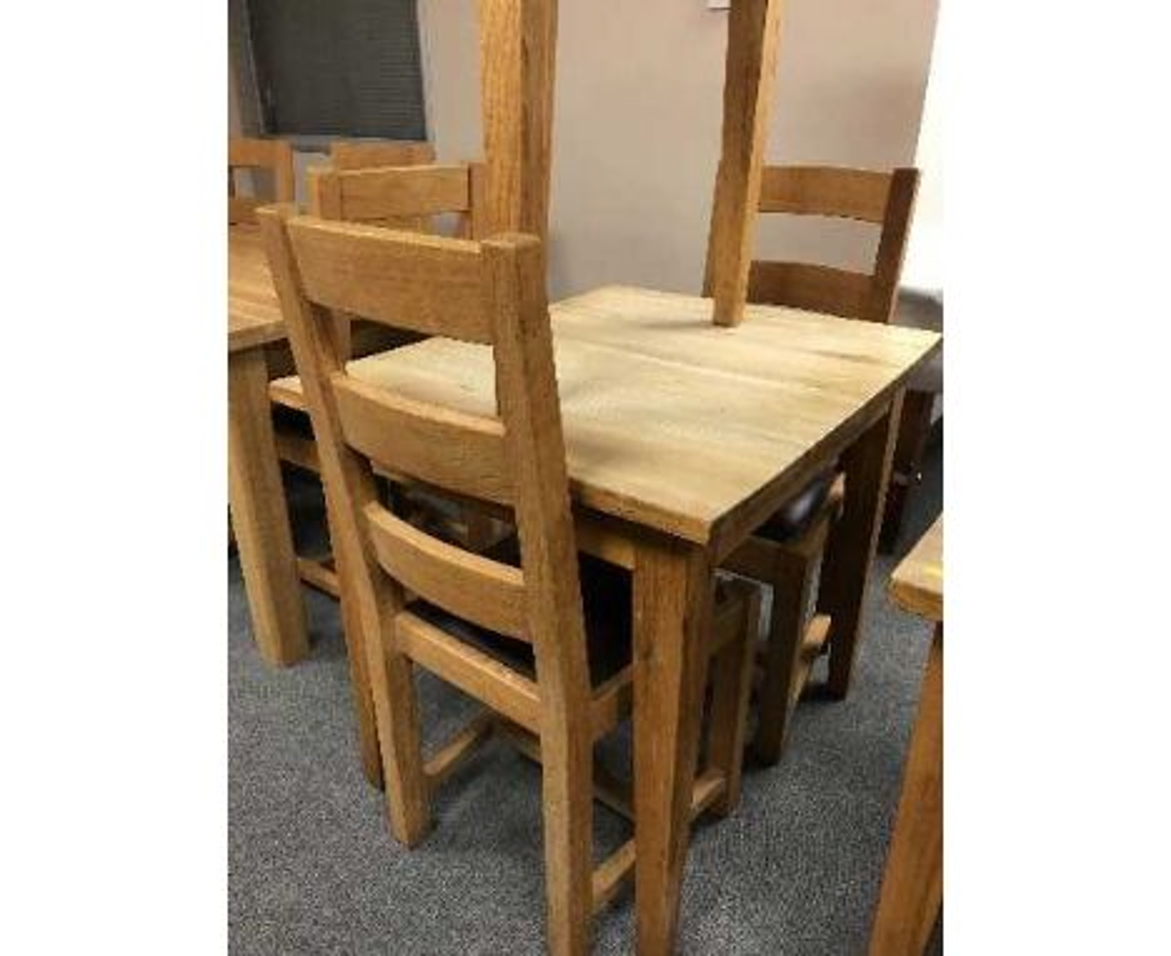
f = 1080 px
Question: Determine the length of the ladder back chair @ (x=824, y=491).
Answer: About 3.7 ft

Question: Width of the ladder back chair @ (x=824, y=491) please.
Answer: About 1.2 ft

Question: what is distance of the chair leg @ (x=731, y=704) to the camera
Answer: About 5.9 ft

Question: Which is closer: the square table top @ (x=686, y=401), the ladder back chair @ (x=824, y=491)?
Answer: The square table top

